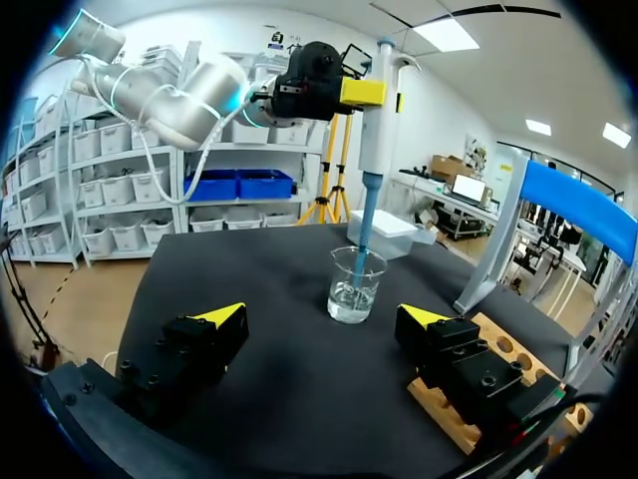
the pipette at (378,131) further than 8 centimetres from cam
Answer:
yes
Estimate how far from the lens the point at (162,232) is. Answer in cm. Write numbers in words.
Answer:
one hundred thirty-three centimetres
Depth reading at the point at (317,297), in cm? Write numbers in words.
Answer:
twenty-nine centimetres
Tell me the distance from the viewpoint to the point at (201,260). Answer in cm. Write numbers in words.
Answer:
thirty-three centimetres
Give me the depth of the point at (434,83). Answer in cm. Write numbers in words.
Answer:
two hundred thirty-seven centimetres
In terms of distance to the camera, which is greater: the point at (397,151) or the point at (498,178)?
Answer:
the point at (498,178)
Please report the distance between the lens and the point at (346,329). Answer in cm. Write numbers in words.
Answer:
twenty-four centimetres
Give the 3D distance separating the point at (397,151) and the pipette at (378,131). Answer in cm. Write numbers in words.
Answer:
two hundred seventy-nine centimetres
